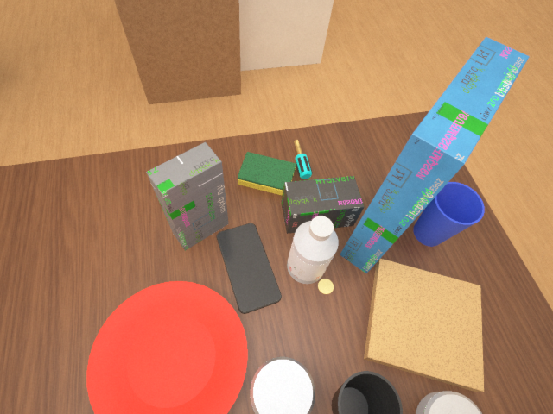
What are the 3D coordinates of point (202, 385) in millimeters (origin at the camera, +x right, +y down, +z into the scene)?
(-101, 243, 475)

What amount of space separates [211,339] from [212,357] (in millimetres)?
24

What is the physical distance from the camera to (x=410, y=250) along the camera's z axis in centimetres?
60.1

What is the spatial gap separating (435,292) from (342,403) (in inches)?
8.63

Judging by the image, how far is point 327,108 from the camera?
1667 millimetres

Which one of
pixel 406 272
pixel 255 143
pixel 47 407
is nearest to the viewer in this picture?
pixel 47 407

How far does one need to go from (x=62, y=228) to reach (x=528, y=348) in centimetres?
76.1

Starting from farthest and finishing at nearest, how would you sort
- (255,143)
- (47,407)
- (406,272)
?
1. (255,143)
2. (406,272)
3. (47,407)

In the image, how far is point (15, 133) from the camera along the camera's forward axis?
1.47 m

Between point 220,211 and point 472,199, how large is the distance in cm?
39.5

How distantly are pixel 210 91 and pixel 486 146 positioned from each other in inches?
51.20

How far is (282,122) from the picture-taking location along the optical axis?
1603 mm

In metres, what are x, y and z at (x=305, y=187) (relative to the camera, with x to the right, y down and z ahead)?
(0.047, -0.032, 0.568)

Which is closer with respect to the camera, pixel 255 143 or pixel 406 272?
pixel 406 272

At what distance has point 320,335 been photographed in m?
0.52

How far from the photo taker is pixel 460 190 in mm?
553

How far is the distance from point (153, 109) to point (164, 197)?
1.31 meters

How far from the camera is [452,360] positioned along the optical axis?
1.632ft

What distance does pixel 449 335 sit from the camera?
1.687 feet

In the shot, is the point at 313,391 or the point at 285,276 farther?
the point at 285,276

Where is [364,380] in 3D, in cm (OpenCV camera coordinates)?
(11.2, 22.2, 44.5)

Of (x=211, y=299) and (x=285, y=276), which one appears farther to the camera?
(x=285, y=276)

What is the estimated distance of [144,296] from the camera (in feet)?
1.69
